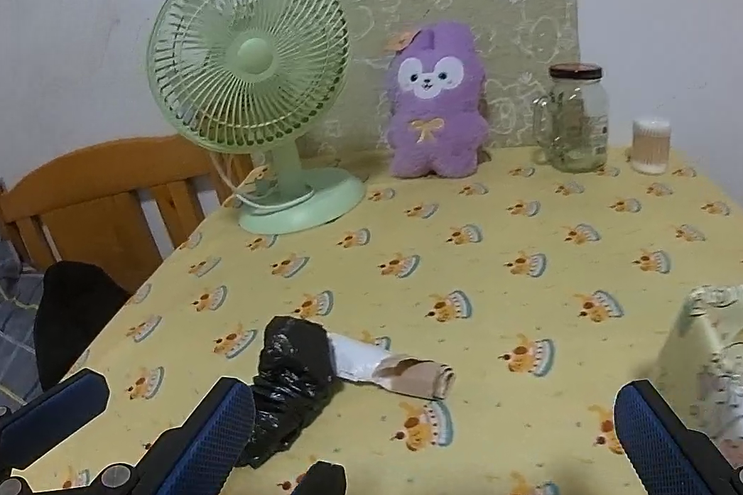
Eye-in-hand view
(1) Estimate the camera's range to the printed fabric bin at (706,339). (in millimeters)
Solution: 148 millimeters
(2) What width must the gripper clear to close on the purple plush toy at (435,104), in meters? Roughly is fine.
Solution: 0.12 meters
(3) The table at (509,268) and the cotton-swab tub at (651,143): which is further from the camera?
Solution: the cotton-swab tub
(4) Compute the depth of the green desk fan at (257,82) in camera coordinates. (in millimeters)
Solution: 369 millimeters
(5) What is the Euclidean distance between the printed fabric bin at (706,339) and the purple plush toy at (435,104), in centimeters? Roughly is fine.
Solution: 47 centimeters
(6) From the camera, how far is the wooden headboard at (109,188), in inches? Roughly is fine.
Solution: 28 inches
